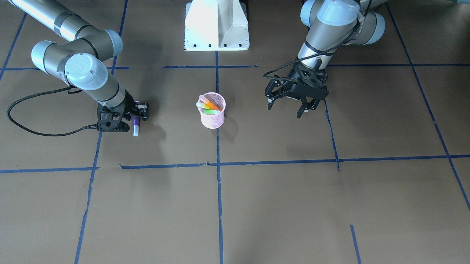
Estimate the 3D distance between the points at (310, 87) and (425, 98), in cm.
69.5
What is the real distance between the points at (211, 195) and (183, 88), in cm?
41.7
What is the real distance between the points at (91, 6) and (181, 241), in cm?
104.3
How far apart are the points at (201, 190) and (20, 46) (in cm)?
92.0
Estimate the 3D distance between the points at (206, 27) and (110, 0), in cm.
46.6
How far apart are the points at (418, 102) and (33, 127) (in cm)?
139.0
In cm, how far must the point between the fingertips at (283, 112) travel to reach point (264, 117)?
17.2
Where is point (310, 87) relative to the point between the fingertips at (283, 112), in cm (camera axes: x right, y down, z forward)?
2.7, -4.1, -17.8
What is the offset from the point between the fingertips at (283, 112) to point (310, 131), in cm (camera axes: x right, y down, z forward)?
12.6, 5.7, 15.1
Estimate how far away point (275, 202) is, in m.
0.79
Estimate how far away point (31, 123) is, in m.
0.86
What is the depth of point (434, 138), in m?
0.92
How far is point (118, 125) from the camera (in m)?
0.68
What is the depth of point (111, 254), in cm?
71.6
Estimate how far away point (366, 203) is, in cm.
80.5
